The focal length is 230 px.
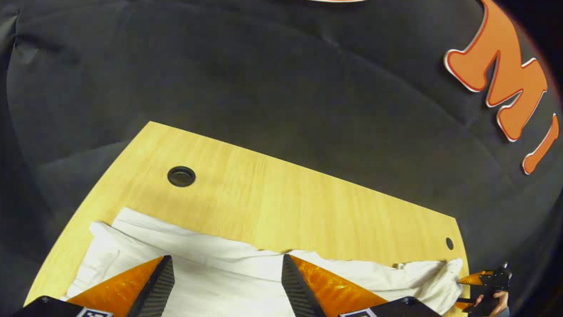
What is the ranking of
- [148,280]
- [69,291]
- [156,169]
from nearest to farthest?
[148,280] < [69,291] < [156,169]

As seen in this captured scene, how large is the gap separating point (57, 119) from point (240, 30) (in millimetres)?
420

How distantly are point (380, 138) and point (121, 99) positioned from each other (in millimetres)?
550

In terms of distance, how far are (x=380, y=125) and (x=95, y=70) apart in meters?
0.559

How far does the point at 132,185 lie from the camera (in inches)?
13.75

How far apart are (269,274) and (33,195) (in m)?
0.580

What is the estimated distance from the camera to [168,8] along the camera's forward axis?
0.819ft

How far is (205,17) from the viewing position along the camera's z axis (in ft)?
0.889

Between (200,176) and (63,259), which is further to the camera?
(200,176)

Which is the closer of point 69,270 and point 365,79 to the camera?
point 69,270

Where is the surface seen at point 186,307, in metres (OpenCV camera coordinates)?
(-0.120, 0.240, 0.235)

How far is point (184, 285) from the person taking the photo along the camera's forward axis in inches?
10.23

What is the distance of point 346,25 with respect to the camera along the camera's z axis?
0.888 feet

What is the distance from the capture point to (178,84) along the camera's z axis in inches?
14.90

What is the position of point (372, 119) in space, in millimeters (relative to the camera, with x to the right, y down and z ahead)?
(177, -85, 406)

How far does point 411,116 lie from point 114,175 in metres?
0.585

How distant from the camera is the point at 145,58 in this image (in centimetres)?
32.0

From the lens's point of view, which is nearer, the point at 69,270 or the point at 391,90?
the point at 69,270

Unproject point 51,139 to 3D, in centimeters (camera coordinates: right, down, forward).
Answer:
(-48.4, -6.1, 29.8)

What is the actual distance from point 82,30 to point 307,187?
1.983 ft

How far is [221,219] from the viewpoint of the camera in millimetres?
385

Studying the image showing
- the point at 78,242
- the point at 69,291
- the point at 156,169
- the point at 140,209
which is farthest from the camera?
the point at 156,169

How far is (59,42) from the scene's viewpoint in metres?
0.197
